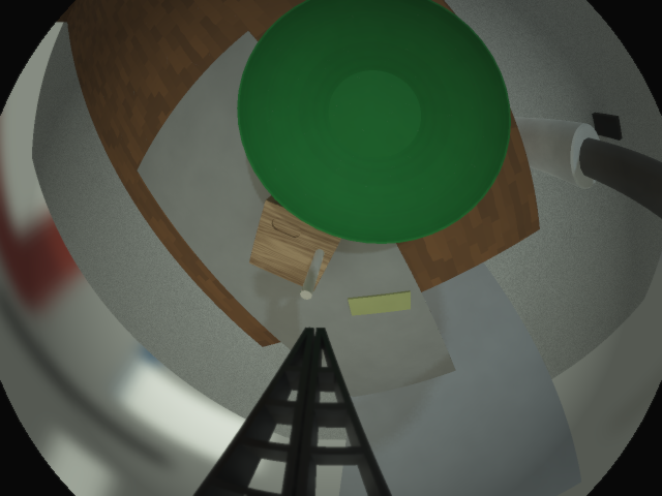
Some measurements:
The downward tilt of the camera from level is 60°.
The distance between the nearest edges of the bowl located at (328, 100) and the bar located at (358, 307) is 12.0 cm.
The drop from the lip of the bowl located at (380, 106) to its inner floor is 5.4 cm.
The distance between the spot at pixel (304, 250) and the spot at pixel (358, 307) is 12.4 cm.
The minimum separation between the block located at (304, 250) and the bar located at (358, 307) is 5.2 cm.
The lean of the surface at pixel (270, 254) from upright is 90°.
